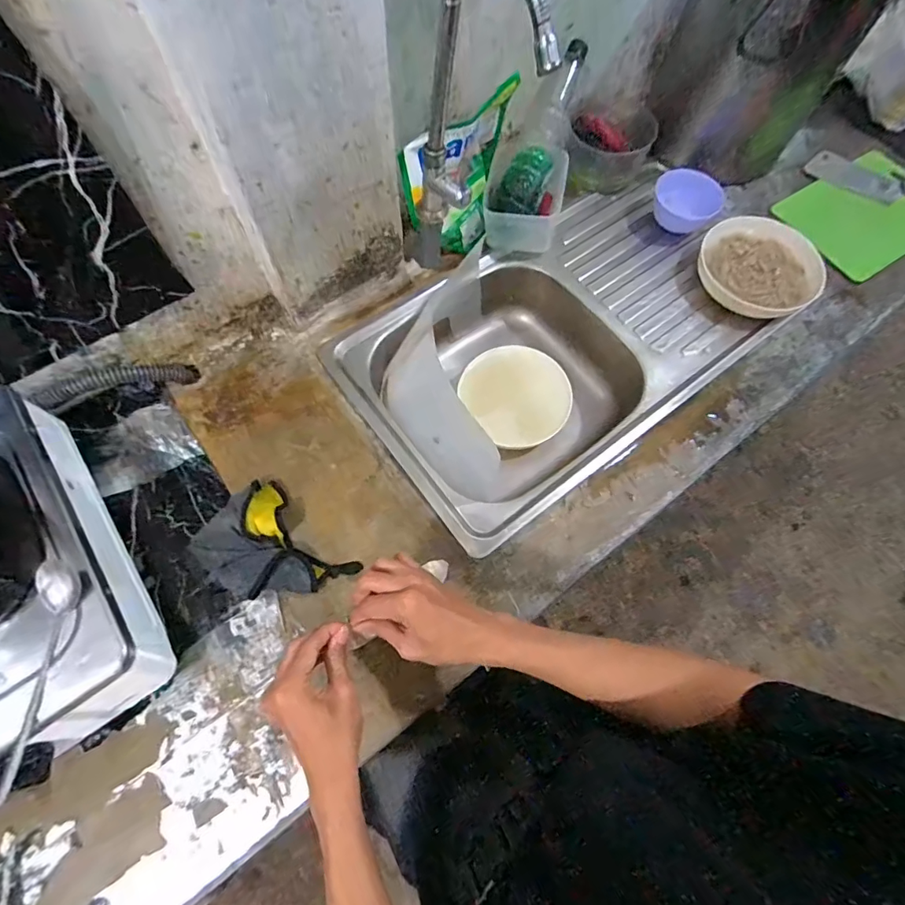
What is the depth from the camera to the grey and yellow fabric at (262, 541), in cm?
57.9
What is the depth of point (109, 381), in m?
0.634
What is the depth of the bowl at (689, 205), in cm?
78.9
